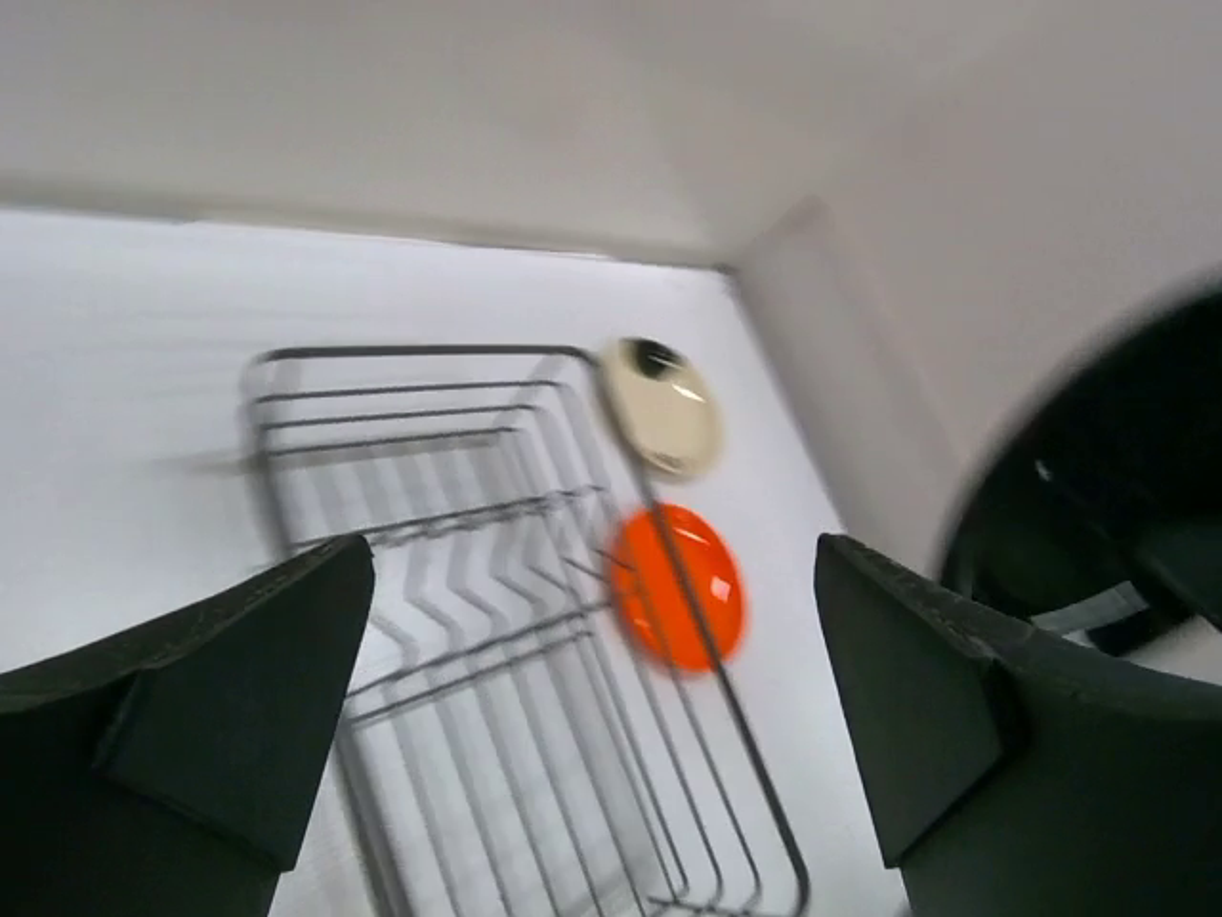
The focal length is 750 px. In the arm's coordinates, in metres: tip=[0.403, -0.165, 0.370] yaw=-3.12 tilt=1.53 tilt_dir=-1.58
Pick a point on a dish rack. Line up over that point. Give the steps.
Dish rack: at (531, 768)
Going straight down, the gripper lands at: (193, 827)
Error right in the image: about 0.196 m
Error up in the image: about 0.058 m
Image right, in the arm's axes = (cos(yaw), sin(yaw)) = (cos(-3.12), sin(-3.12)) = (-1.000, -0.022)
Image up, in the arm's axes = (-sin(yaw), cos(yaw)) = (0.022, -1.000)
Move = error right * image right + error up * image up = 0.196 * (-1.000, -0.022) + 0.058 * (0.022, -1.000) = (-0.195, -0.062) m
Target = tip + move = (0.403, -0.165) + (-0.195, -0.062) = (0.208, -0.227) m
Length of the move = sqrt((-0.195)^2 + (-0.062)^2) = 0.205 m
Lined up before moving (within 0.02 m)? 0.205 >= 0.02, so no
